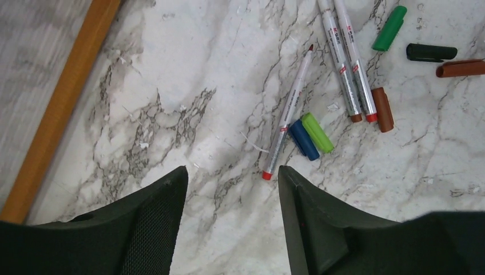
Say how far the tool tip is from the white pen @ column 295, row 91. (in cm)
Answer: 11.8
Left/right offset of the dark cap @ column 420, row 52 with respect to the end effector (cm)?
Answer: right 16.9
Camera distance of the green cap @ column 320, row 140 (cm)?
Answer: 23.4
fingertips to the dark cap @ column 420, row 52, forward component along the tool axis only (cm)?
Answer: 12.3
Does the green cap @ column 320, row 140 appear on the left or right relative to the tool tip?
Answer: right
